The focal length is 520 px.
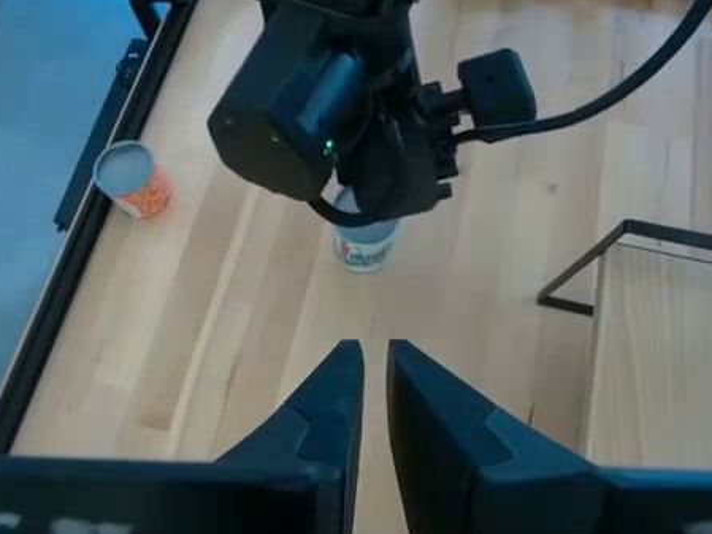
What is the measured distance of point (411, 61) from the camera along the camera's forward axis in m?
0.28

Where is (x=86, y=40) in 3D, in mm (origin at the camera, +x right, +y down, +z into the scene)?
(-921, -775, 1694)

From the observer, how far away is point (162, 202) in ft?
1.82

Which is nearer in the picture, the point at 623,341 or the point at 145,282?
the point at 623,341

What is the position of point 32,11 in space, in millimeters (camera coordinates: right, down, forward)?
(-1145, -905, 1740)

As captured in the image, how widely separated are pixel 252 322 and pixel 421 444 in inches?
18.10

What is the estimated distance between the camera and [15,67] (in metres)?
1.65

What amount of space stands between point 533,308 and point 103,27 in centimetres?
179.9

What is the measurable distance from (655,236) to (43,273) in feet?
4.92

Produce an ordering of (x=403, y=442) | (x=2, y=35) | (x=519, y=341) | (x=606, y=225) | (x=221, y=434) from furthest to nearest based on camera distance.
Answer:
(x=2, y=35) > (x=606, y=225) > (x=519, y=341) > (x=221, y=434) > (x=403, y=442)

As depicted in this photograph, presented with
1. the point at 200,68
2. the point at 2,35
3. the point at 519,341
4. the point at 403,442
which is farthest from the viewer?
the point at 2,35

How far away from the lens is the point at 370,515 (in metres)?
0.46

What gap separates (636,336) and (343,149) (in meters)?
0.26

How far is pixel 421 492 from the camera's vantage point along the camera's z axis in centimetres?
7.9

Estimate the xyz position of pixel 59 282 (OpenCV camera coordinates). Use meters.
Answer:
(-0.316, 0.017, 0.524)

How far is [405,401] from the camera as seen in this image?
8.7cm

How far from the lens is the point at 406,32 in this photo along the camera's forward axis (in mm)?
258

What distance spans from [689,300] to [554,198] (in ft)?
0.72

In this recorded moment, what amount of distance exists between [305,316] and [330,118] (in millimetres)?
312

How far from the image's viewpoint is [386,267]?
54.5 centimetres

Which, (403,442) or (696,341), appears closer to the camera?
(403,442)

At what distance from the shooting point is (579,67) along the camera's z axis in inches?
25.07

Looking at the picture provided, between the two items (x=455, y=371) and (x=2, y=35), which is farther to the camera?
(x=2, y=35)
